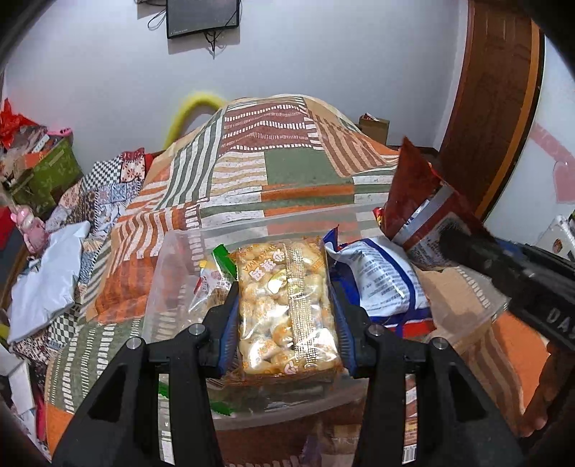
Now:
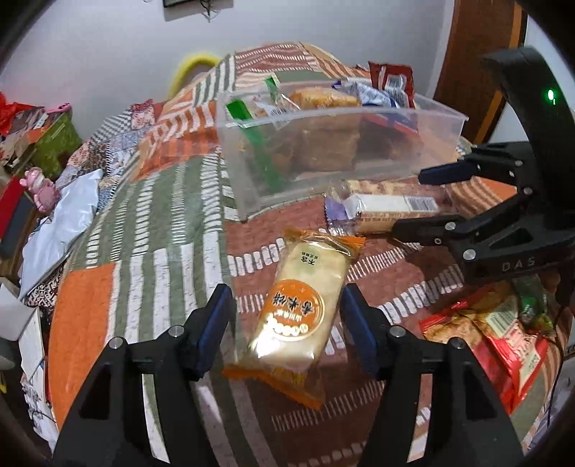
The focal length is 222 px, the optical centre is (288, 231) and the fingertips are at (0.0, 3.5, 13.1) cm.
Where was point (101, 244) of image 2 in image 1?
[73, 389]
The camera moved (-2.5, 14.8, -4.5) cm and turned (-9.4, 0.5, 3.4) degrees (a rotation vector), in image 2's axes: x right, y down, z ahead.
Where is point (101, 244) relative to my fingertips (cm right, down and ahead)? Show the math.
Same point in image 1: (73, 389)
Lens distortion: too large to triangulate
Estimated depth ≈ 15.6 cm
Right of the camera ≈ -18.0 cm
Down from the camera ≈ 1.2 cm
Offset = (right, down, depth) - fingertips = (-18.0, 1.2, 15.6) - (0.0, 3.5, 13.1) = (-18.0, -2.3, 2.5) cm
Between the fingers? no
